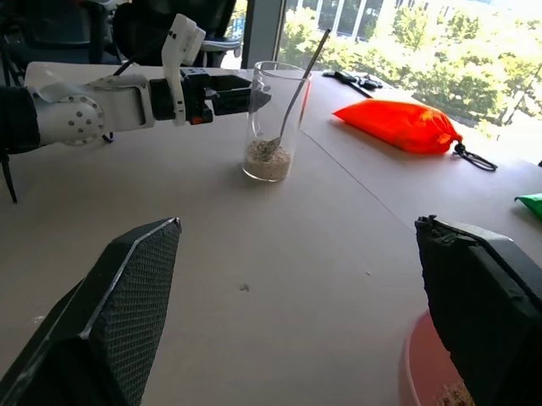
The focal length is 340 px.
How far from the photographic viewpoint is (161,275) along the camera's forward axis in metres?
0.086

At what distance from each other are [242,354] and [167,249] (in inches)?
6.50

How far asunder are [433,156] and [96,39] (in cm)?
123.8

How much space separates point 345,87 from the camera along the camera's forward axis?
2.590ft

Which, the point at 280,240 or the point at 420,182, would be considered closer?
the point at 280,240

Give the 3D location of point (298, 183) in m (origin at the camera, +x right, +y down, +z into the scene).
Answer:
(0.037, -0.029, 0.422)

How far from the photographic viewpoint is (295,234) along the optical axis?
1.117 ft

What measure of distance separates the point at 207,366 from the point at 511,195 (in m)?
0.502

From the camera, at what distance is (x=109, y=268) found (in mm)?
68

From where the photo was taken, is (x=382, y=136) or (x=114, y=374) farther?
(x=382, y=136)

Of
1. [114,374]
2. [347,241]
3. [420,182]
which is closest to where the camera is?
[114,374]

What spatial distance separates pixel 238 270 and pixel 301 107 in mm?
198

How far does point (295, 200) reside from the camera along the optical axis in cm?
39.2

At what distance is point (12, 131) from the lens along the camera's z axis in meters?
0.287

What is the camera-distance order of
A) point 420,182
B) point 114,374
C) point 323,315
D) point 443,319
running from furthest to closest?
point 420,182, point 323,315, point 443,319, point 114,374

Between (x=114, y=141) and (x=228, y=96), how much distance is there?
6.30 inches

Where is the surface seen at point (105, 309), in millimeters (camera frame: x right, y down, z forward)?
(-29, 19, 60)

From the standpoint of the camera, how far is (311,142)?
525 millimetres

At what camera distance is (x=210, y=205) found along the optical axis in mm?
360

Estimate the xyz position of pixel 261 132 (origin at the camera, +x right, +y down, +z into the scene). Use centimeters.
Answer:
(-0.8, -8.4, 38.0)

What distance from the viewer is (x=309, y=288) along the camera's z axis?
28.6cm

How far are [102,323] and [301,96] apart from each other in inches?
13.47

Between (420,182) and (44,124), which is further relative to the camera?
(420,182)
